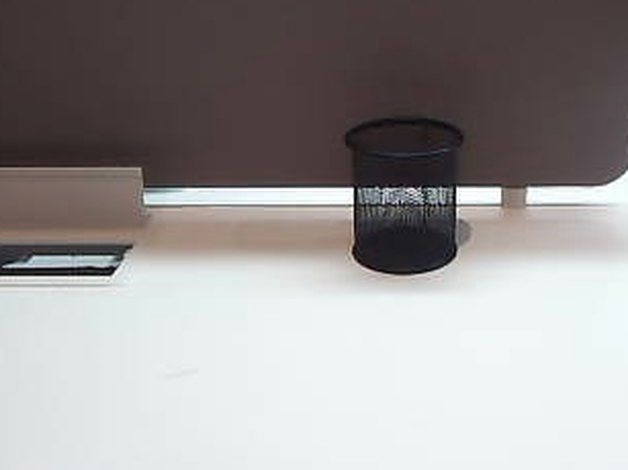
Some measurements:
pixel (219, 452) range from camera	52.5 centimetres
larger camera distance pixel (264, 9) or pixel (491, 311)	pixel (264, 9)
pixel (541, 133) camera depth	77.3 centimetres
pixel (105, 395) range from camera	58.3 centimetres
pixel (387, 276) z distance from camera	70.8 centimetres
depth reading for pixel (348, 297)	68.0 centimetres
